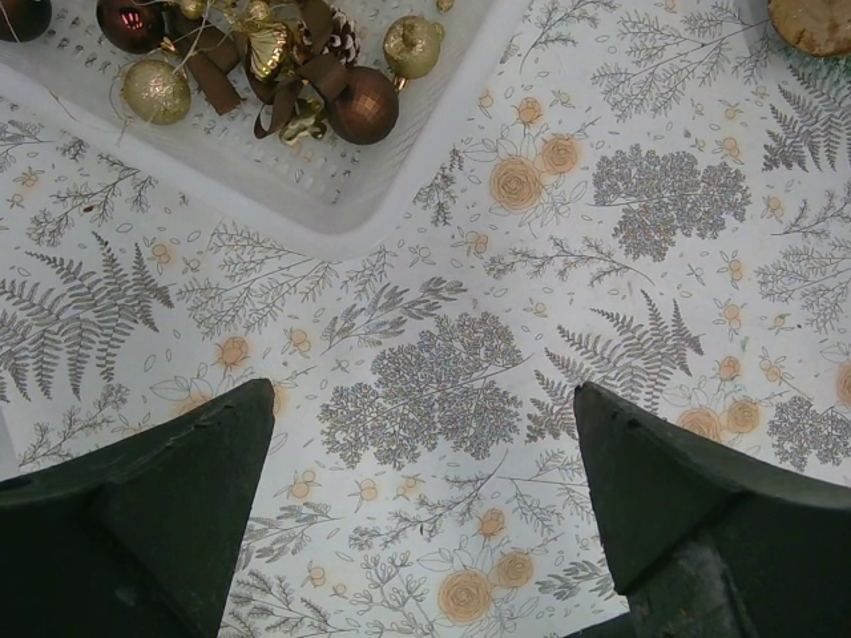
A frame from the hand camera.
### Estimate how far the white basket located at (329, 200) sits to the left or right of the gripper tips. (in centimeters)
Roughly 6.8 cm to the left for the white basket located at (329, 200).

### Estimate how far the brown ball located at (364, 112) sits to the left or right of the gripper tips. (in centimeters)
Roughly 3.8 cm to the left for the brown ball located at (364, 112).

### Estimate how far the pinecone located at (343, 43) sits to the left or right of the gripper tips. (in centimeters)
Roughly 5.2 cm to the left for the pinecone located at (343, 43).

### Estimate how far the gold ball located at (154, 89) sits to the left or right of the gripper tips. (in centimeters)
Roughly 16.6 cm to the left for the gold ball located at (154, 89).

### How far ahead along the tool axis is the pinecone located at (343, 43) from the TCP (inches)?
About 10.3 in.

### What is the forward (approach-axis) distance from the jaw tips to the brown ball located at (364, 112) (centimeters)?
Around 22.3 cm forward.

